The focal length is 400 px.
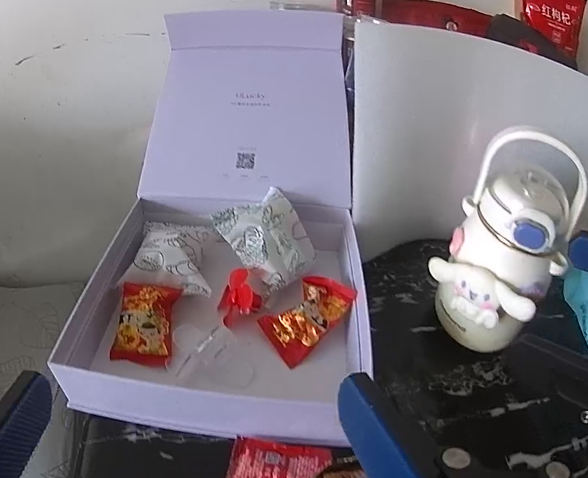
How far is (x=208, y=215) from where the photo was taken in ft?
1.348

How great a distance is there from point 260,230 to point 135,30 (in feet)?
1.335

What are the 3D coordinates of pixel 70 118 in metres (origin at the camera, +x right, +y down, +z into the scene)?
(-0.363, -0.211, 0.572)

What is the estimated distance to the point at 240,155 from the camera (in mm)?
416

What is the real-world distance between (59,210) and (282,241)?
0.538 meters

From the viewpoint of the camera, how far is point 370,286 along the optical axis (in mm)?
403

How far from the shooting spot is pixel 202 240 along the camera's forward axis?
0.377 metres

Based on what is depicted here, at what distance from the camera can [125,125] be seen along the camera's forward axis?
23.70 inches

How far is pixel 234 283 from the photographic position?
34.3cm

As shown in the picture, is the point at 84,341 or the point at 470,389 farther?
the point at 470,389

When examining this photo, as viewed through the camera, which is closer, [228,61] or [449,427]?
[449,427]

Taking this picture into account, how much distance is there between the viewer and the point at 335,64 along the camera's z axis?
1.539 ft

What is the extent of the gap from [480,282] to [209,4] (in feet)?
1.676

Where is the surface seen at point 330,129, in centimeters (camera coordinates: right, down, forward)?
(4.4, -12.1, 43.4)

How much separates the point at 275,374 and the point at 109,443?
0.141 metres

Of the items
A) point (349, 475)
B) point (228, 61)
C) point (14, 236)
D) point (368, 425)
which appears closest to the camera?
point (368, 425)

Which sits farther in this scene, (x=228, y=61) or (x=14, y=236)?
(x=14, y=236)

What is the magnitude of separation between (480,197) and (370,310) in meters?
0.149

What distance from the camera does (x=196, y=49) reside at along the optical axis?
471mm

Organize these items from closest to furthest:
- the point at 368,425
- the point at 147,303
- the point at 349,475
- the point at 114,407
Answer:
the point at 368,425, the point at 349,475, the point at 114,407, the point at 147,303

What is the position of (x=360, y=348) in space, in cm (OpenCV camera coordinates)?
(5.3, 8.1, 29.5)

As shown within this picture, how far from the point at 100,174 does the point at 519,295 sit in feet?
2.151

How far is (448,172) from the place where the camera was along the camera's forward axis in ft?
1.348
